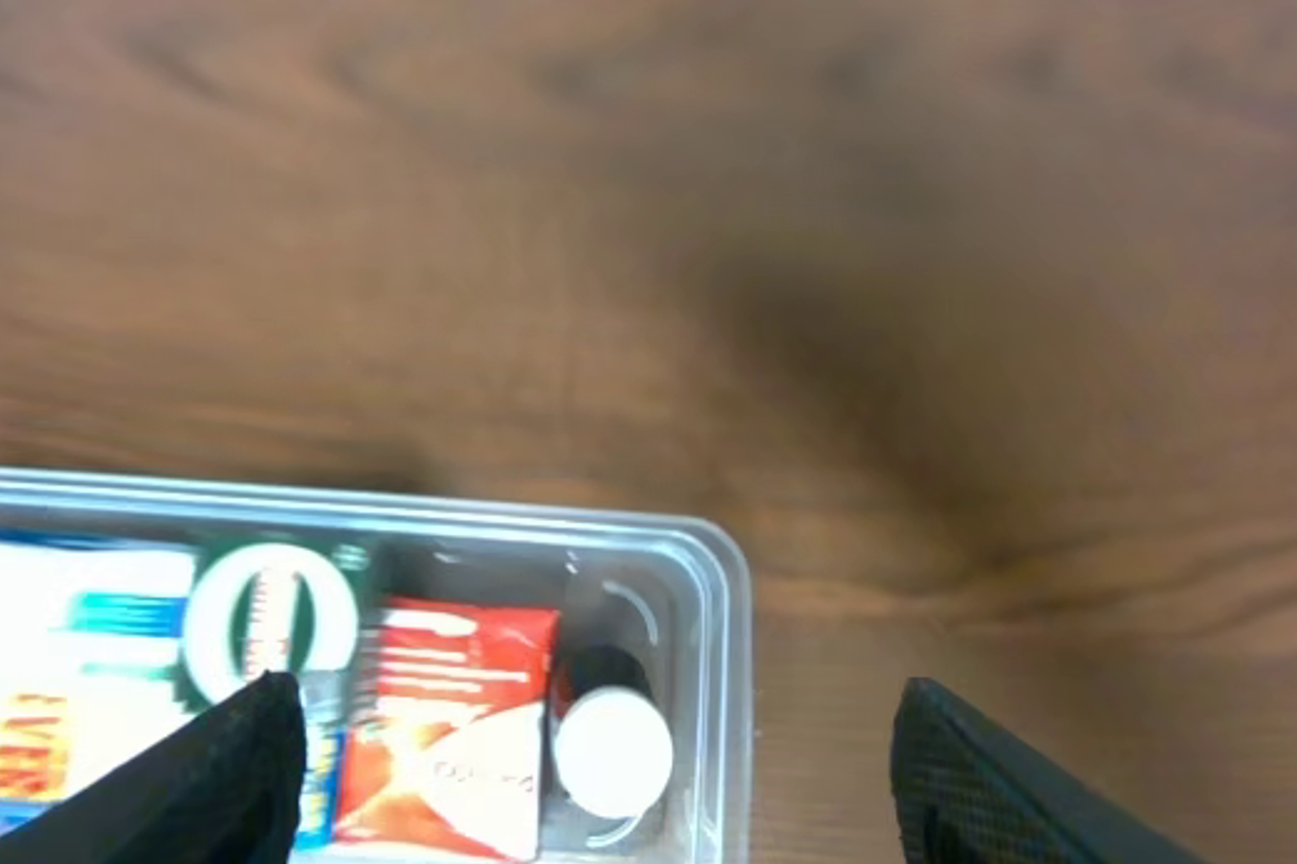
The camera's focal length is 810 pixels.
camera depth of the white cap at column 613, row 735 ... 21.3cm.
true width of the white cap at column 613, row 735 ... 3.2cm.
